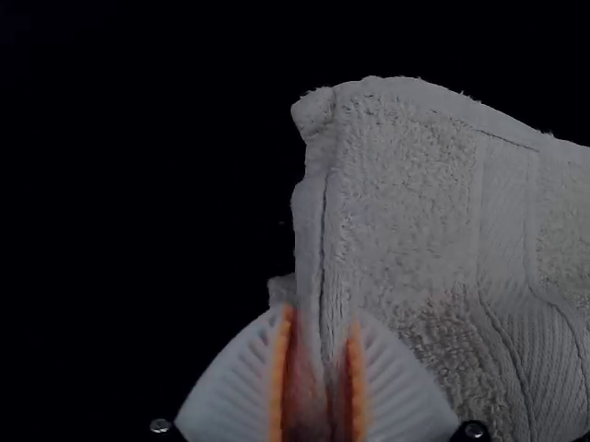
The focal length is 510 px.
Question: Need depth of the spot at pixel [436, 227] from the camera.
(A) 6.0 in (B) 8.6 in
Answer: (A) 6.0 in

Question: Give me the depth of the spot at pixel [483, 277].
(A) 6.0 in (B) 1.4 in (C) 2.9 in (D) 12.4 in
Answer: (A) 6.0 in

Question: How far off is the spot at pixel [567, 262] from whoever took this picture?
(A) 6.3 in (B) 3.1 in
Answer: (A) 6.3 in

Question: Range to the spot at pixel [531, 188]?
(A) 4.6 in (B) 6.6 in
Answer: (B) 6.6 in

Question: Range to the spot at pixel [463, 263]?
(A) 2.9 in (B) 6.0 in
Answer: (B) 6.0 in

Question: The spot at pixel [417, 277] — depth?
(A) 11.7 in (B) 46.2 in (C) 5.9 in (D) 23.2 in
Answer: (C) 5.9 in

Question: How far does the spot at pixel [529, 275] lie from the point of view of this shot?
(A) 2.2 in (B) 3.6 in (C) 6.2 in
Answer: (C) 6.2 in

